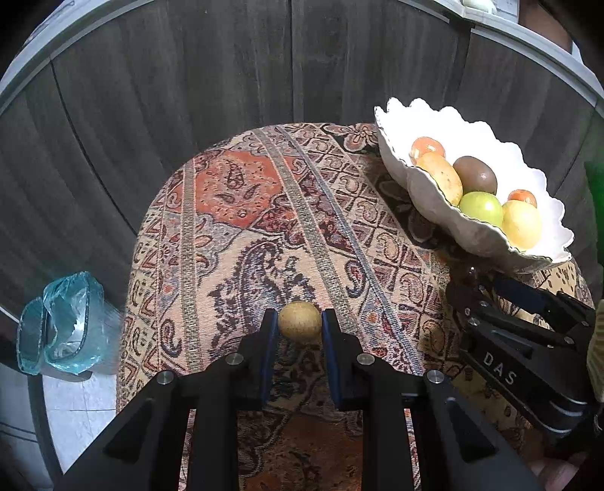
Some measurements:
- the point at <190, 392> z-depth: 6.3 centimeters
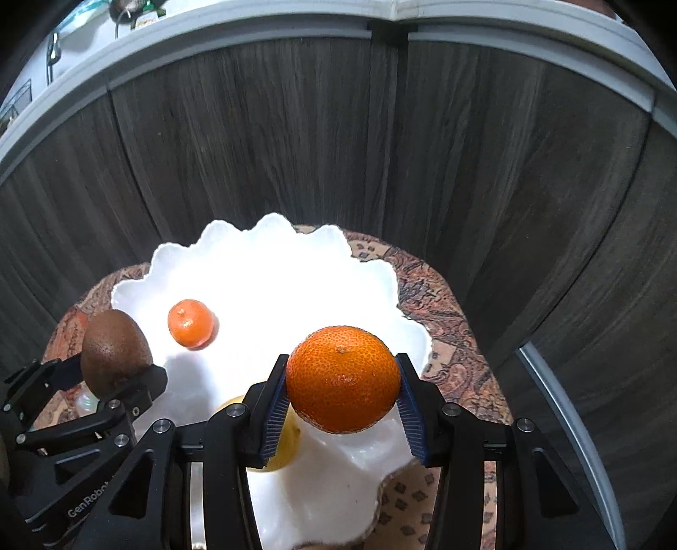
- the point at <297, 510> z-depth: 12.2 centimeters
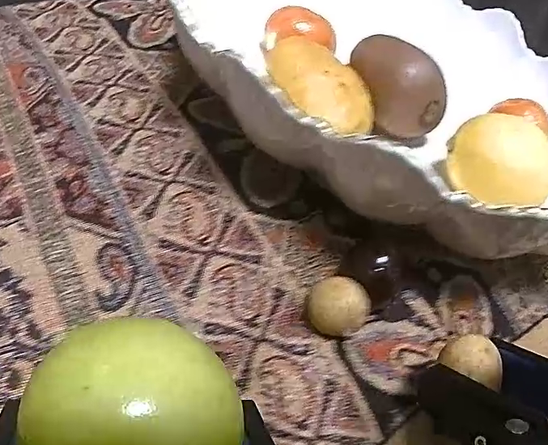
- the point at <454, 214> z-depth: 18.0 centimeters
